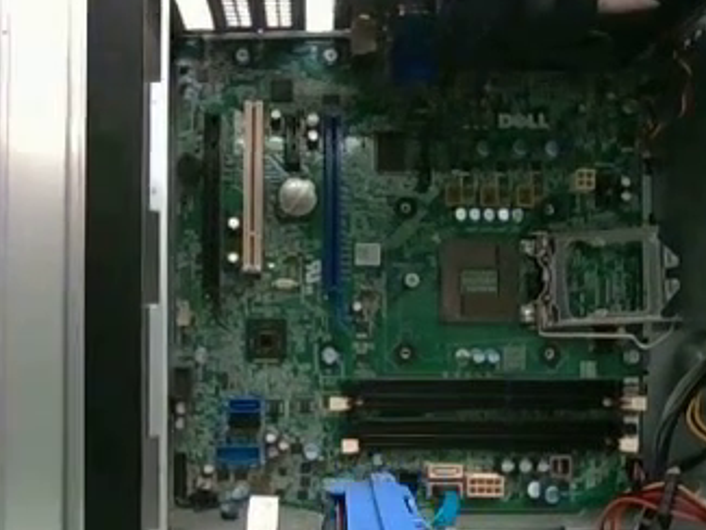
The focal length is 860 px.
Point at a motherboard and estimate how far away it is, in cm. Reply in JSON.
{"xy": [420, 276], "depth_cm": 44.3}
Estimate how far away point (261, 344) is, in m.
0.439
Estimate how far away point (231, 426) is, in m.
0.433
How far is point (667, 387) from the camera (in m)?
0.453
